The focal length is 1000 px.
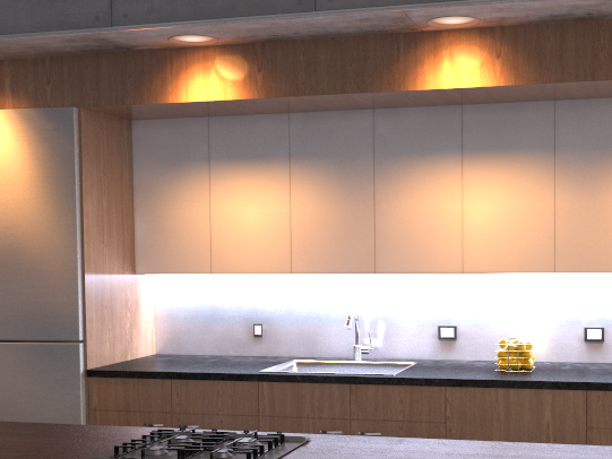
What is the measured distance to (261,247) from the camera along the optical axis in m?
5.69

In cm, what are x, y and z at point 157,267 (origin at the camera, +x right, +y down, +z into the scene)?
(-86, 22, 589)

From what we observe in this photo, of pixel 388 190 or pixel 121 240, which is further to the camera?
pixel 121 240

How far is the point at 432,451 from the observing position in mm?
3471

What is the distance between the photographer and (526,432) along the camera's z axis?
4658 mm

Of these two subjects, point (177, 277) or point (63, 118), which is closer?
point (63, 118)

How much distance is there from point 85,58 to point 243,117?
2.96 ft

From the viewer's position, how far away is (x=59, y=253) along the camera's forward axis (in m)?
5.42

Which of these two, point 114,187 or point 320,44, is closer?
point 320,44

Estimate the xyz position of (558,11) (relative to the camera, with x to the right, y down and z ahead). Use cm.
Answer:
(111, -96, 444)

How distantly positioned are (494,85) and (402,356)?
171 cm

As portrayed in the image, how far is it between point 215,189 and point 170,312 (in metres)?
0.87

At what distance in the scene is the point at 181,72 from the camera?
526 cm

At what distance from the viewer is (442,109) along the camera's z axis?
17.6 feet

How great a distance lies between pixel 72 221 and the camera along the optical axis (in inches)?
213

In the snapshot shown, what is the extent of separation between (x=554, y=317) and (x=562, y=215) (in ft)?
1.96

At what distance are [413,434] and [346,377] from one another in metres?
0.44

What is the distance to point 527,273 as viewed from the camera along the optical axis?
5.21 metres

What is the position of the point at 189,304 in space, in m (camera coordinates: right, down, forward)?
(-0.70, 0.46, 6.09)

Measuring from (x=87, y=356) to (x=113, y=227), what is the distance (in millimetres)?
760

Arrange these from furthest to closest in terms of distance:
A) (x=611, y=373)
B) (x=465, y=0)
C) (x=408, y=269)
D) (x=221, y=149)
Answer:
(x=221, y=149)
(x=408, y=269)
(x=611, y=373)
(x=465, y=0)

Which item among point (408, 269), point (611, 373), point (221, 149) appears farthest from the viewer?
point (221, 149)

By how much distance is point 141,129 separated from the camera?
234 inches
